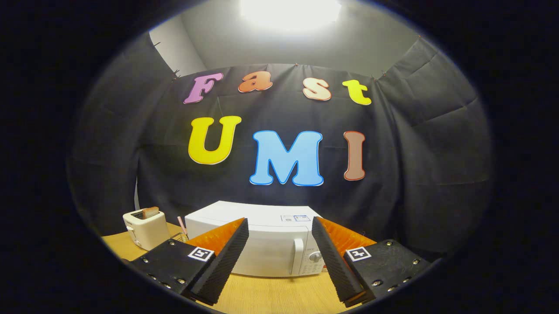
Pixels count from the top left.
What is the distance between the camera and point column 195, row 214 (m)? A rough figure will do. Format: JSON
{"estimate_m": 0.33}
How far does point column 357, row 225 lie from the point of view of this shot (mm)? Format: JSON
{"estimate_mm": 610}
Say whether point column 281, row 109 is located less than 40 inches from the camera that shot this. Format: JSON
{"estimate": true}
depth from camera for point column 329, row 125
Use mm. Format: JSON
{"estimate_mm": 728}
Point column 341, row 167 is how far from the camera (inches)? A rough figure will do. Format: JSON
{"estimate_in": 26}
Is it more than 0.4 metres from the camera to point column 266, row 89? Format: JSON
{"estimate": true}
